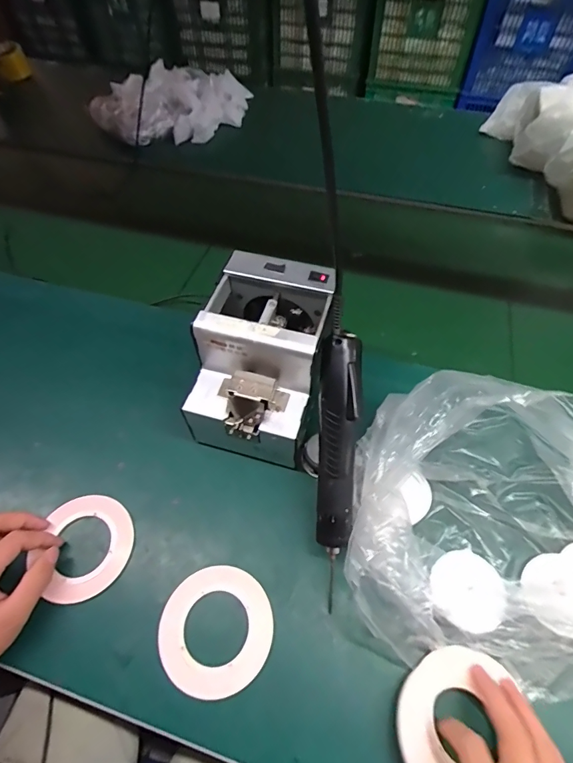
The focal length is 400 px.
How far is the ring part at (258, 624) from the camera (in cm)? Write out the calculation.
Edges: (217, 565), (217, 700)
True size across the view ≈ 12.7 cm
Size in the image = 700 − 565 = 135 px
Depth = focal length × true size ÷ size in the image = 400 × 12.7 ÷ 135 = 37.6 cm
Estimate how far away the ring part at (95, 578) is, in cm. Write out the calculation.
Edges: (87, 495), (87, 600)
True size across the view ≈ 10.9 cm
Size in the image = 600 − 495 = 105 px
Depth = focal length × true size ÷ size in the image = 400 × 10.9 ÷ 105 = 41.5 cm
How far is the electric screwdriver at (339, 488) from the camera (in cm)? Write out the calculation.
Edges: (339, 332), (331, 613)
True size across the view ≈ 26.7 cm
Size in the image = √((339 − 331)² + (613 − 332)²) = 281 px
Depth = focal length × true size ÷ size in the image = 400 × 26.7 ÷ 281 = 38.0 cm
